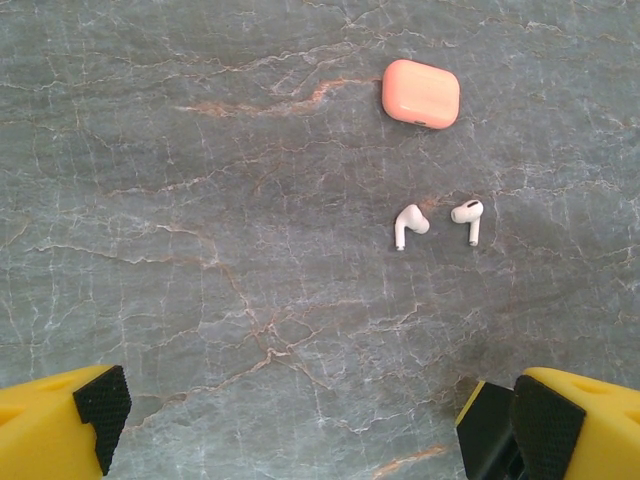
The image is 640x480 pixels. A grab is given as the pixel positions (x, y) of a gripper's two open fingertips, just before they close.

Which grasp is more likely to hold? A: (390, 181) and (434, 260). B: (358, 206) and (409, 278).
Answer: A

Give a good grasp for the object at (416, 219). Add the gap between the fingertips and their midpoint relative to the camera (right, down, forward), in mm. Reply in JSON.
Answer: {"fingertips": [[384, 188], [432, 259]], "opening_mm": 62, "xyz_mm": [67, -12, 280]}

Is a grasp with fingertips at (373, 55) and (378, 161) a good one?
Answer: No

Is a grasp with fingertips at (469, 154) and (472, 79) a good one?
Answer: No

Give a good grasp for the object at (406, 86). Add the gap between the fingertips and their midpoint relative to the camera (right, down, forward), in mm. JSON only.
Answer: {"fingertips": [[398, 144], [423, 57]], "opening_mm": 79, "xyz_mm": [73, -107, 296]}

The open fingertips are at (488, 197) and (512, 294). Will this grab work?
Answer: No

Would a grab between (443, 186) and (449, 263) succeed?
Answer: No

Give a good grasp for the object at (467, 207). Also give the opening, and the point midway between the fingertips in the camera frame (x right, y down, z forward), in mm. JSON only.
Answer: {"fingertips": [[461, 186], [471, 262]], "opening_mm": 58, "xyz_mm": [113, -13, 293]}

